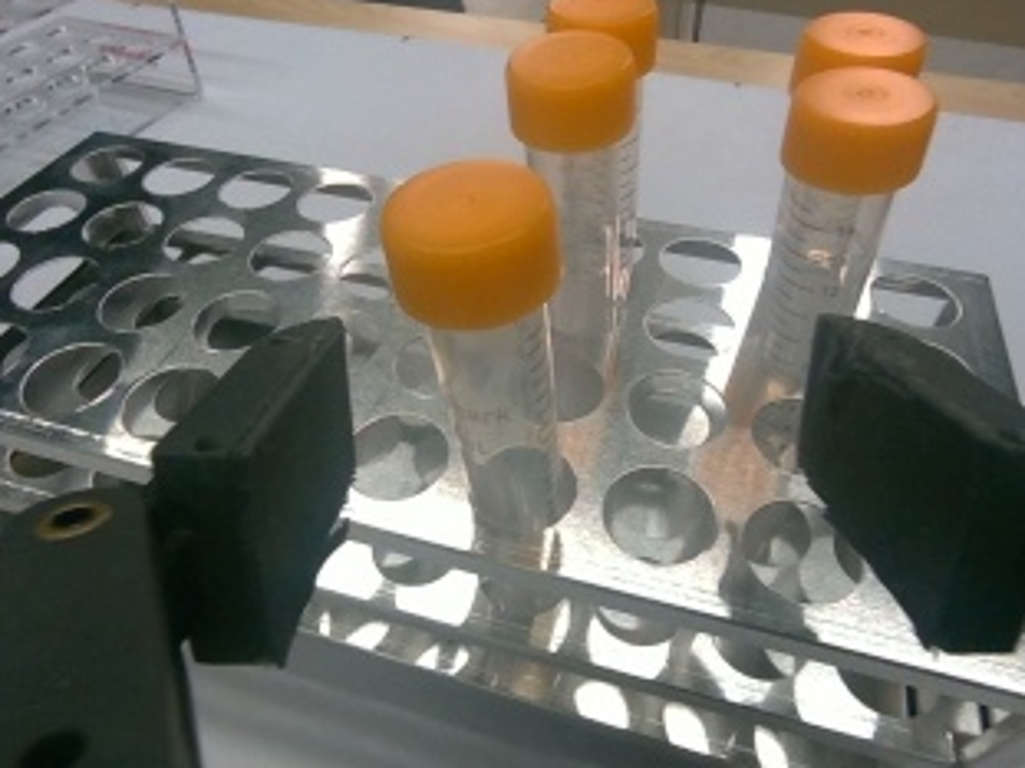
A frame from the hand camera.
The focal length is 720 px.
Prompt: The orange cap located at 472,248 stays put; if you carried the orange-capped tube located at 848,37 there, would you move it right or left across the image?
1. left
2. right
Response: 1

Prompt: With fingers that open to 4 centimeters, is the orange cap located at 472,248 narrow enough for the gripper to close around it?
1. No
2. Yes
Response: 2

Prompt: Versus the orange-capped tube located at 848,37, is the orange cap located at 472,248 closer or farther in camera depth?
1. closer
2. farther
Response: 1

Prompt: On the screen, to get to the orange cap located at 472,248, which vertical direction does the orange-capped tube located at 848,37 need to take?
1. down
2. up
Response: 1

